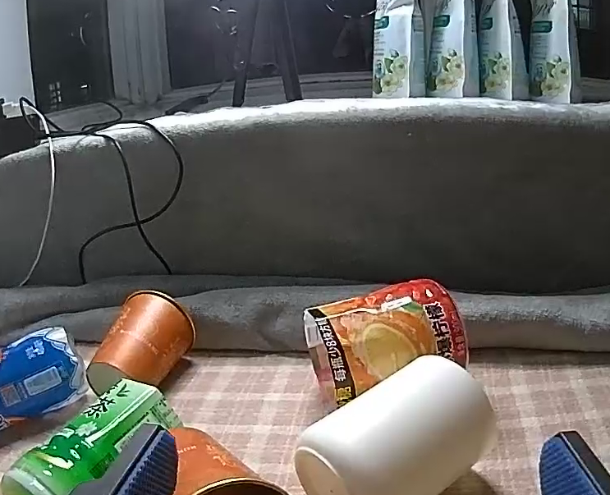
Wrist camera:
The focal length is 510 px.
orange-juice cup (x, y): (389, 345)
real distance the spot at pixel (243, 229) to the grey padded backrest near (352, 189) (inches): 4
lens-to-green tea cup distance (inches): 10
